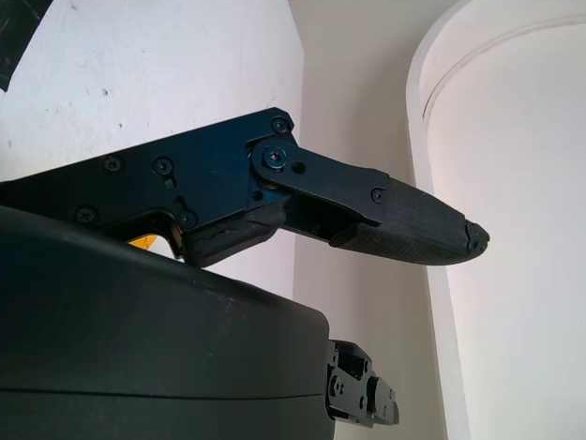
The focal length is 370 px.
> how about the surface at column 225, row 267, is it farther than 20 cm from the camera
Yes
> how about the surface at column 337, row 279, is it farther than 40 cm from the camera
Yes
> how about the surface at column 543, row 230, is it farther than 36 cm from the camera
Yes
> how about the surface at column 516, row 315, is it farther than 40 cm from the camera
Yes
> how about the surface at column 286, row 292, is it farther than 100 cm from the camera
No
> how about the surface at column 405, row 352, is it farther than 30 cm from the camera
Yes
